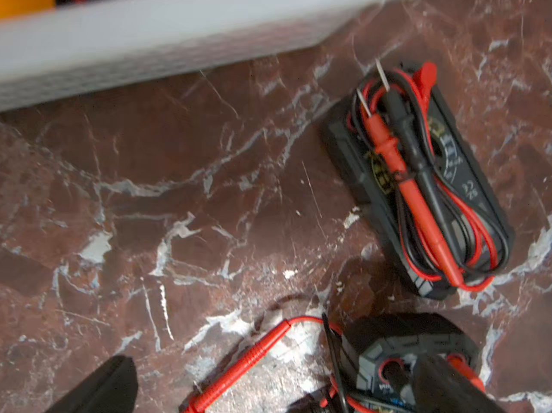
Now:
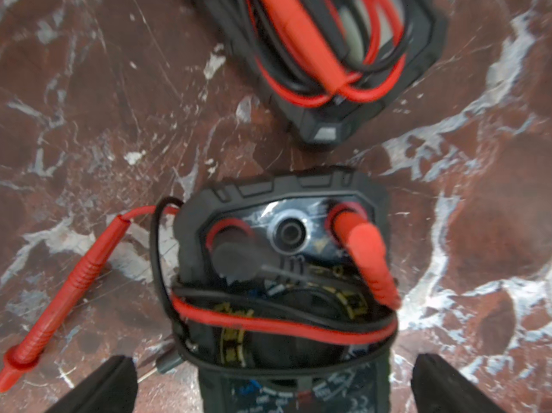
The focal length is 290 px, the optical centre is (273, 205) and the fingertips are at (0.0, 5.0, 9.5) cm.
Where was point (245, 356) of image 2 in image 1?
out of view
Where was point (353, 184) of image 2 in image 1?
[461, 343]
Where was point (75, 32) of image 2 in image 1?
[263, 186]
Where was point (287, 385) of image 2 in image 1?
out of view
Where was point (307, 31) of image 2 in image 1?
[446, 250]
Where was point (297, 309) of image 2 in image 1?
[415, 412]
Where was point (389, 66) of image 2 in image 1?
[485, 272]
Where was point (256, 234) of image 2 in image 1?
[404, 367]
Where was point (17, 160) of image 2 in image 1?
[211, 265]
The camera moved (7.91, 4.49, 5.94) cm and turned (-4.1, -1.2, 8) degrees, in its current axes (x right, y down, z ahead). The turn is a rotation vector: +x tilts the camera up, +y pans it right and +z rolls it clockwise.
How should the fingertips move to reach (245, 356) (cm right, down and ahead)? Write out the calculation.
Match in image 1: out of view, so can't triangulate
Estimated depth ≈ 8.8 cm
Right of the camera ≈ -0.8 cm
Down from the camera ≈ 4.3 cm
From the fingertips = (right, down, depth) - fingertips = (-0.8, 4.3, 8.8) - (0.0, 5.0, 9.5) = (-0.8, -0.7, -0.7) cm
If I closed now, would that point be between the fingertips? yes
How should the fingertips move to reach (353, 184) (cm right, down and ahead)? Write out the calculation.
Match in image 1: (461, 343)
Lens distortion: small
Corrected for the turn = (461, 343) rotated by (4.1, 1.2, -8) degrees = (480, 293)
Shift in x = 480 - 353 = 127 px
Pixels from centre = 480 - 273 = 207 px
Depth = (focal length × move right - pixels from centre × move ahead) / shift = (290 × 7.91 - 207 × 5.94) / 127 = (2293.9 - 1229.58) / 127 = 1064.32 / 127 = 8.4 cm
Right of the camera = (x - centre x) × depth / focal length = (353 - 273) × 8.4 / 290 = 2.3 cm
Down from the camera = (y - centre y) × depth / focal length = (184 - 205) × 8.4 / 290 = -0.6 cm
From the fingertips = (right, down, depth) - fingertips = (2.3, -0.6, 8.4) - (0.0, 5.0, 9.5) = (2.3, -5.6, -1.1) cm
If I closed now, would that point be between the fingertips? no
